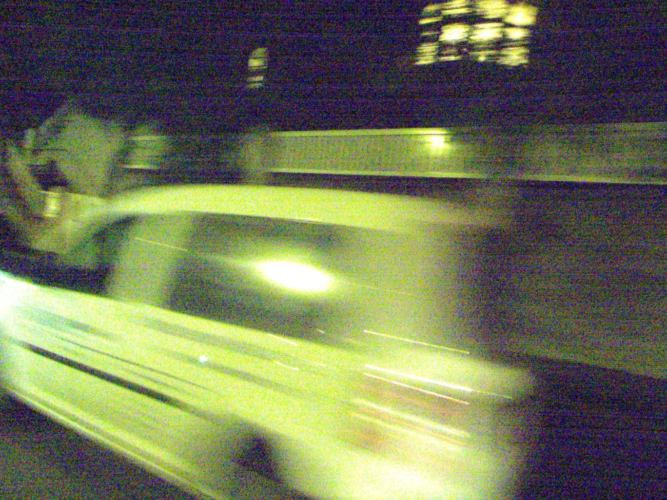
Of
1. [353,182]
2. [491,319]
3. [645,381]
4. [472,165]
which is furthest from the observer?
[353,182]

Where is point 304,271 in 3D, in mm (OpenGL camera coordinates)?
(-131, -93, -2197)

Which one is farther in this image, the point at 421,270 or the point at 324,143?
the point at 324,143

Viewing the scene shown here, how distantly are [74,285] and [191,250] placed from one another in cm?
126

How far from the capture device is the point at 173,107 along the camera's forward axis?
856 centimetres

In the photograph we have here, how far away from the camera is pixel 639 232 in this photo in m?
4.79

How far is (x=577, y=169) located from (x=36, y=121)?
18239 mm

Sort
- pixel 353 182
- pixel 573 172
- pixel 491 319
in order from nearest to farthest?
pixel 491 319 → pixel 573 172 → pixel 353 182

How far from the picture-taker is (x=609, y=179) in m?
5.85

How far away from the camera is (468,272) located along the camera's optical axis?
2195 millimetres

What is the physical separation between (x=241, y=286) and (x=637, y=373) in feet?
14.2

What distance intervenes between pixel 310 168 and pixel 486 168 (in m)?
3.19

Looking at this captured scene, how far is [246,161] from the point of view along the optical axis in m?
8.08

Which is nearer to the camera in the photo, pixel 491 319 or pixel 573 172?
pixel 491 319

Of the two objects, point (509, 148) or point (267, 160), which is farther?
point (267, 160)

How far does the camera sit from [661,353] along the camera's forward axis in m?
4.60

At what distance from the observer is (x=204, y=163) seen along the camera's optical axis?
28.9 ft

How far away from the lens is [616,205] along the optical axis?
4.92 metres

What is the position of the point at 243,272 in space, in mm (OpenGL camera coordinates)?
(-434, -105, -2347)

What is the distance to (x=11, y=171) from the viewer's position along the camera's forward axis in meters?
13.1

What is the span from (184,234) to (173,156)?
5627mm

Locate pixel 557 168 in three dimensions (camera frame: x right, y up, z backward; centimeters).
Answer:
(258, 90, -543)

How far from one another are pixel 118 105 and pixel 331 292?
8.39 m
